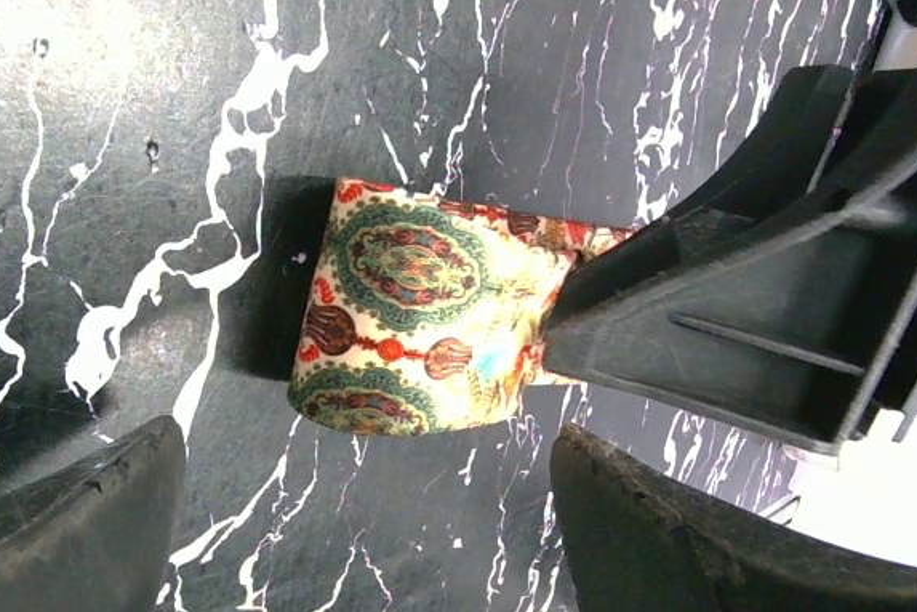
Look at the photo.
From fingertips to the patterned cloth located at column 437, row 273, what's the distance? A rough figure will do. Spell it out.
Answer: four centimetres
